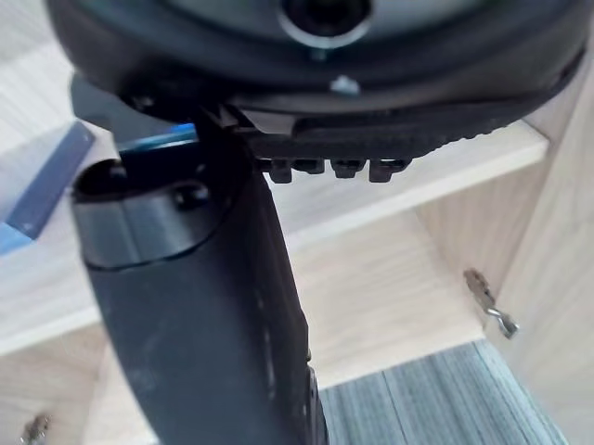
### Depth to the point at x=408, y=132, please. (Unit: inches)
2.4

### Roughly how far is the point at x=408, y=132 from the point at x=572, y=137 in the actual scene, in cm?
18.0

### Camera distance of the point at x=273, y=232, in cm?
6.4

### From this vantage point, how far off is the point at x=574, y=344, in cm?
25.6

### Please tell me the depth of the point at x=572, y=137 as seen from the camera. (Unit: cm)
16.9

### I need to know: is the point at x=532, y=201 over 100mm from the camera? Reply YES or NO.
YES

